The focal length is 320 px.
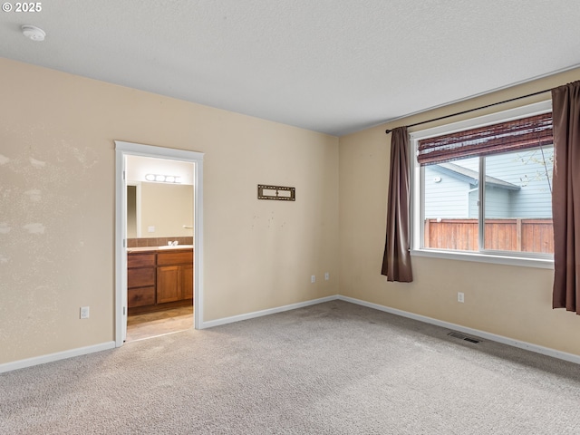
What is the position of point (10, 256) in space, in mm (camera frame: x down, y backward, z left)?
(333, -2727, 2361)

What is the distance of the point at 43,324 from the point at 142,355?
0.89 m

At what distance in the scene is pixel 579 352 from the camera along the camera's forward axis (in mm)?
2842

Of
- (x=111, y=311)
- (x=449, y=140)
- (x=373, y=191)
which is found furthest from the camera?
(x=373, y=191)

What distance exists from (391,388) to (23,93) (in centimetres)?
388

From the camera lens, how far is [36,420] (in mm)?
2029

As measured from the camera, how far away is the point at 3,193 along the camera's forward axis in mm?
2703

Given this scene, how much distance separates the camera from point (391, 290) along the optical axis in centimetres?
443

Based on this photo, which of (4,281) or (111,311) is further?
(111,311)

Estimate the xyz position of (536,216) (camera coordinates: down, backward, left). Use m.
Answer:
(-0.01, -3.20, -2.44)

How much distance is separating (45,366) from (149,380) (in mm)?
1021

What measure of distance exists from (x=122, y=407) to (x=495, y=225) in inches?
149

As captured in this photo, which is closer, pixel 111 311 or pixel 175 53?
pixel 175 53

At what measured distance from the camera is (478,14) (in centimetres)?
211

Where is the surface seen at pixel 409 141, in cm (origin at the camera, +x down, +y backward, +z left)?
(-98, -420, -155)

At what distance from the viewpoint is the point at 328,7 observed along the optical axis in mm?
2041

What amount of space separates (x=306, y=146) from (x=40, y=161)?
10.6 feet

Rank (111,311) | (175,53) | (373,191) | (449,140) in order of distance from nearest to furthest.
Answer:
(175,53)
(111,311)
(449,140)
(373,191)

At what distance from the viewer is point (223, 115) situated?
3.99 meters

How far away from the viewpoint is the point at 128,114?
331cm

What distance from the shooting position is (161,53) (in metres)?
2.61

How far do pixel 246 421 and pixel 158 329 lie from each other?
220cm
